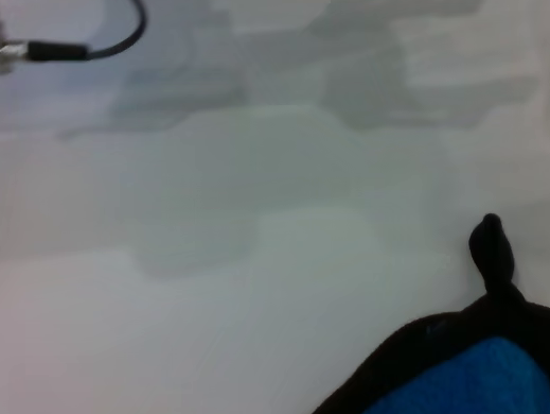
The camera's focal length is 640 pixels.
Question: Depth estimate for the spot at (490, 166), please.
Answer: Around 229 mm.

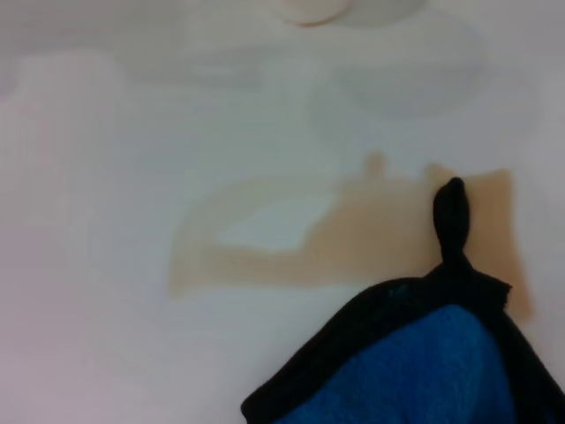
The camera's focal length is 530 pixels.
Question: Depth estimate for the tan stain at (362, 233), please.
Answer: Around 201 mm.

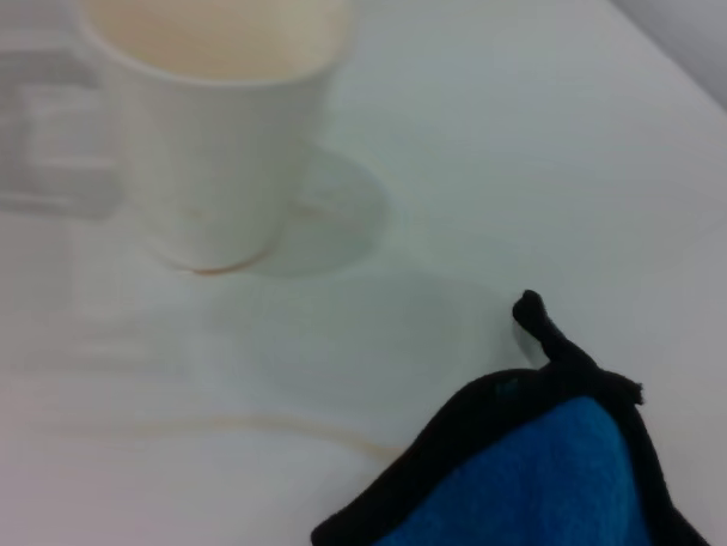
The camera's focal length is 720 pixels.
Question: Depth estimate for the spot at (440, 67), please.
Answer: Around 309 mm.

